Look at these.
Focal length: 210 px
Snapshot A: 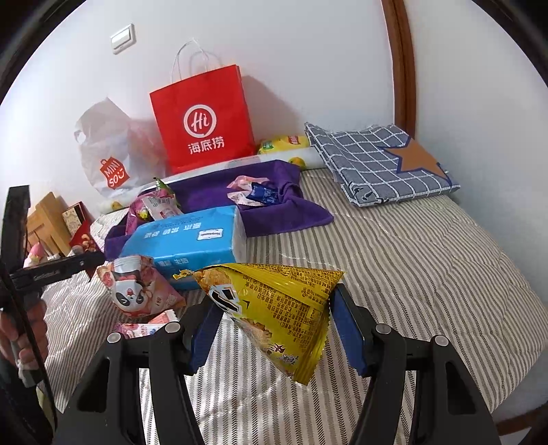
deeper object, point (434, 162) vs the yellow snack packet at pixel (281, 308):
point (434, 162)
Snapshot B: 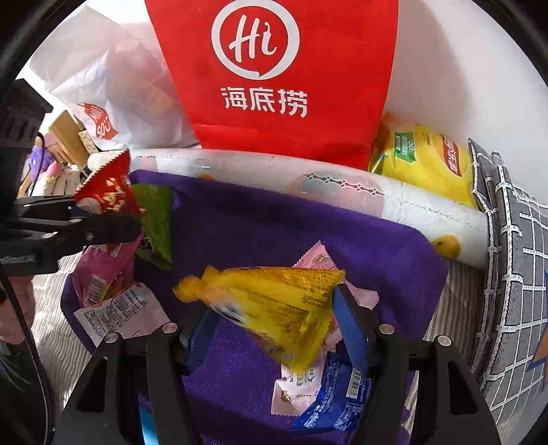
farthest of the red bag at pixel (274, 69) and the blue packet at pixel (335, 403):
red bag
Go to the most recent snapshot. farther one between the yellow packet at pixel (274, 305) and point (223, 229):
point (223, 229)
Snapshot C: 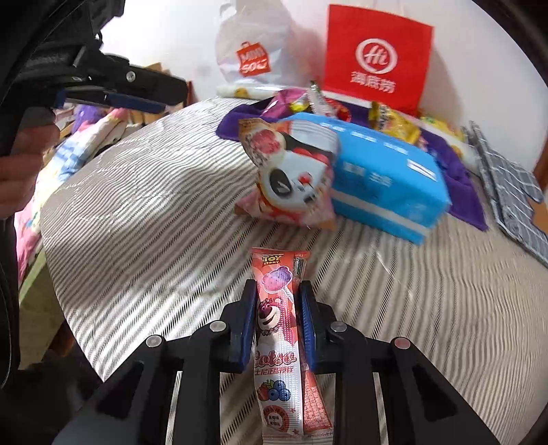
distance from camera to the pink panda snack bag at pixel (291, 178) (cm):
10.9
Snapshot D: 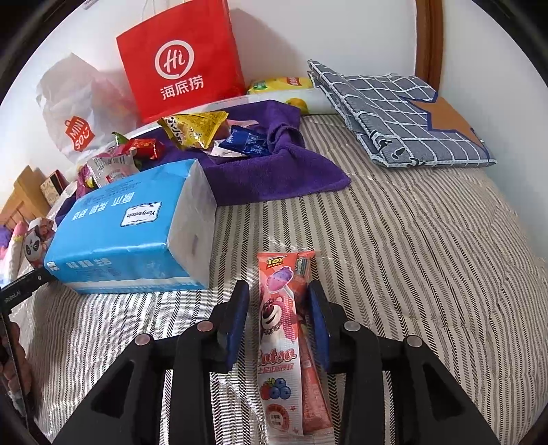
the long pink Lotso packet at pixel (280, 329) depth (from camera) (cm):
9.2
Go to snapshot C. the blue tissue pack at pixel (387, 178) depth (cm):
13.1
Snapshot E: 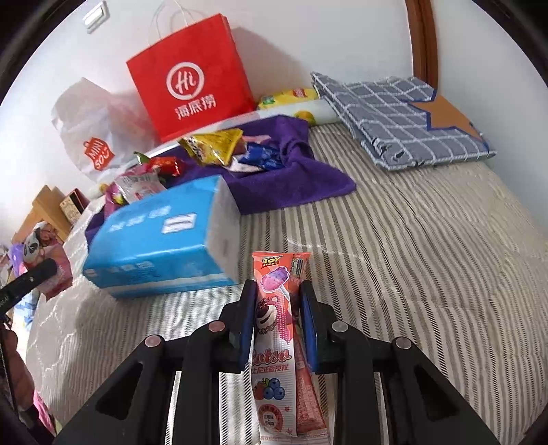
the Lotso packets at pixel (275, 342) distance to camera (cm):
8.8
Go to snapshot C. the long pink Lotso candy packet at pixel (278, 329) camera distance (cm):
9.4
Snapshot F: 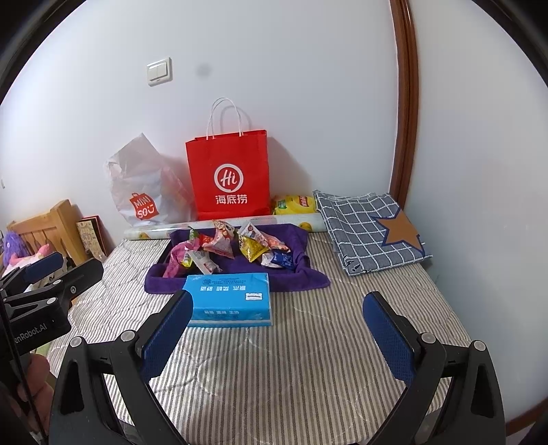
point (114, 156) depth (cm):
41.1
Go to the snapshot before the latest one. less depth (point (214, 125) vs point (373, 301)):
point (373, 301)
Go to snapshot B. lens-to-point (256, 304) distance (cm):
10.3
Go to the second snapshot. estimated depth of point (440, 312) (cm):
14.5
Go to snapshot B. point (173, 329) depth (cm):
7.3
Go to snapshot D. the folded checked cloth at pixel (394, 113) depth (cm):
24.3
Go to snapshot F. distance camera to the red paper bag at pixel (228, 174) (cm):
55.7
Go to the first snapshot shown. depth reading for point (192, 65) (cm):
40.2
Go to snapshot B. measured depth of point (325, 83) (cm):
13.4
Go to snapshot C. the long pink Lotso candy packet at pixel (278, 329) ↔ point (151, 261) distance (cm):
11.2
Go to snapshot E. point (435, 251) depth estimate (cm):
14.0
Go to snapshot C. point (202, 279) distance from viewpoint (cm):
13.5
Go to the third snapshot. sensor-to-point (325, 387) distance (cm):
9.2
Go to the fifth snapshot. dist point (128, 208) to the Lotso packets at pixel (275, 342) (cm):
19.0
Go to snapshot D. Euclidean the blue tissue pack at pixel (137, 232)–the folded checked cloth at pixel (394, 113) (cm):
33.8
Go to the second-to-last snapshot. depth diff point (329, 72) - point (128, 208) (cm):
22.1
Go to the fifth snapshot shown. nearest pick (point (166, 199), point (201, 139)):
point (166, 199)
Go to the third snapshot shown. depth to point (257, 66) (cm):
38.7
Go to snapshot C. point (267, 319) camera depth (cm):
9.8
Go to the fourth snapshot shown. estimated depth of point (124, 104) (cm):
31.6
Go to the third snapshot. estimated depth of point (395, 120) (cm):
24.1
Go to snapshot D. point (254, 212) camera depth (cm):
17.6
